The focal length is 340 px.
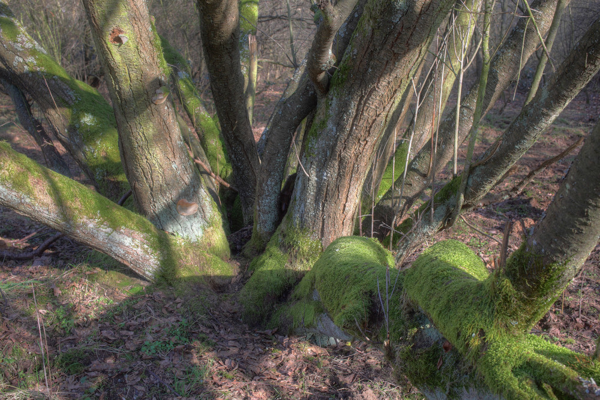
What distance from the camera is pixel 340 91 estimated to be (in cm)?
290

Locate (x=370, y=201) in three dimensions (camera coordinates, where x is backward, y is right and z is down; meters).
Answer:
(-4.18, 0.85, 0.01)

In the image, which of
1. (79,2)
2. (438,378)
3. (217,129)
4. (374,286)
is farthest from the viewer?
(79,2)

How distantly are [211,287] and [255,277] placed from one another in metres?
0.49

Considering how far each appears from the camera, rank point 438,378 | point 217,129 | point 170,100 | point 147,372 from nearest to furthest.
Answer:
point 438,378 < point 147,372 < point 170,100 < point 217,129

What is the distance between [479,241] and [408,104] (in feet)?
8.47

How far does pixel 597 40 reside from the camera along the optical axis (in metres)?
2.17

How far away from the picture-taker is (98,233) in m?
2.97

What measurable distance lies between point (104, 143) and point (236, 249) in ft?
6.94

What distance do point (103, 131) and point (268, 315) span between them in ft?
10.1

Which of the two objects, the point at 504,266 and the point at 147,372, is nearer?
the point at 504,266

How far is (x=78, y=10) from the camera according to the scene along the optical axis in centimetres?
972

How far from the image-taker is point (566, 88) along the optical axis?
2434mm

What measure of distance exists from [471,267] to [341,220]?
4.96 ft

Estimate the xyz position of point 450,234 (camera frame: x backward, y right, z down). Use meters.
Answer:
(-5.20, 2.27, 0.52)

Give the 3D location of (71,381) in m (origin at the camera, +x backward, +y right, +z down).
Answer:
(-2.45, -1.63, 1.29)

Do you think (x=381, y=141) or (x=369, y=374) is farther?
(x=381, y=141)

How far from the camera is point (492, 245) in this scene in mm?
4797

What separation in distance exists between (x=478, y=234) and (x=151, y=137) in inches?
181

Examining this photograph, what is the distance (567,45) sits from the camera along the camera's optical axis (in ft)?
39.0

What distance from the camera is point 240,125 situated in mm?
4223

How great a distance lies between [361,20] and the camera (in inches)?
105

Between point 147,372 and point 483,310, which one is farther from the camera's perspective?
point 147,372
